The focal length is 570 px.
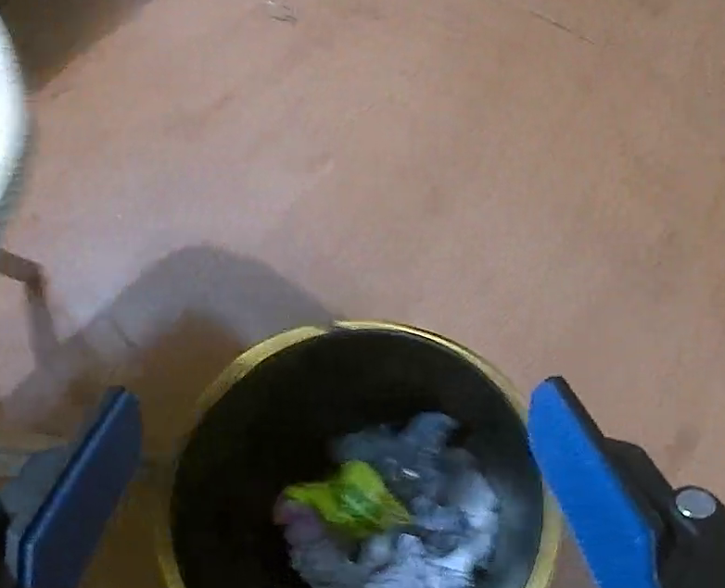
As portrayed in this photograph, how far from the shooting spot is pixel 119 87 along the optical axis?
90.4 centimetres

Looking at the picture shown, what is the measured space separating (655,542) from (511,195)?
648mm

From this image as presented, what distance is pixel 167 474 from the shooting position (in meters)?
0.337

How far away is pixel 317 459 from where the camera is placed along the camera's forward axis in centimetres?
53.4

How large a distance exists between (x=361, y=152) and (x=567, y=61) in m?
0.353

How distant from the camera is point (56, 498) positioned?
7.7 centimetres

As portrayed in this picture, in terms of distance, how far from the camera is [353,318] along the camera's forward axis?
0.646 meters

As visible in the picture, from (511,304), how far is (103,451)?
570 mm

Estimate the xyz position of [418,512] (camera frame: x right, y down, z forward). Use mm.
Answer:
(49, 188, 462)

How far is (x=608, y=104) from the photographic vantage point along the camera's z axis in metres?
0.724

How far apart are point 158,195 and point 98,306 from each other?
7.16 inches

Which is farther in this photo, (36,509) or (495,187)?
(495,187)

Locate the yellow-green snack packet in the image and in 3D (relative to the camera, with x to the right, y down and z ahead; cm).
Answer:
(349, 494), at (-0.9, 15.9, 43.2)

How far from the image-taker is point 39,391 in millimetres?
664

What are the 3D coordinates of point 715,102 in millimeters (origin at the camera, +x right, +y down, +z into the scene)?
(534, -273, 699)

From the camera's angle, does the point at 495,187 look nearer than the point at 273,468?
No

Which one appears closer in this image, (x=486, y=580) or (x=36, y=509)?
(x=36, y=509)

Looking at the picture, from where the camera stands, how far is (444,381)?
39.8 cm
